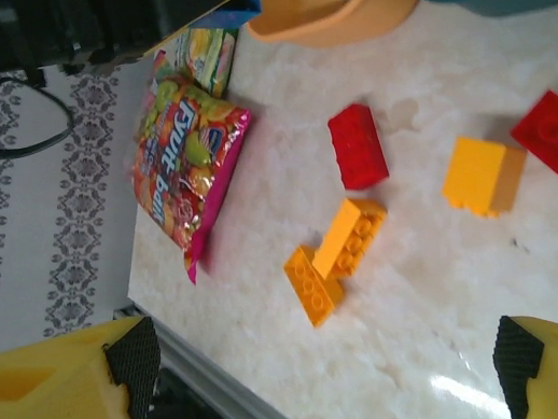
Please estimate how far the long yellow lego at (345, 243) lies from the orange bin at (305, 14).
23.0 cm.
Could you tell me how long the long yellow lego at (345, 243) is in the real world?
6.8 cm.
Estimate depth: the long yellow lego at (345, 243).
31.6 cm.
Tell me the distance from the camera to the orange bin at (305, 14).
40.9 cm.
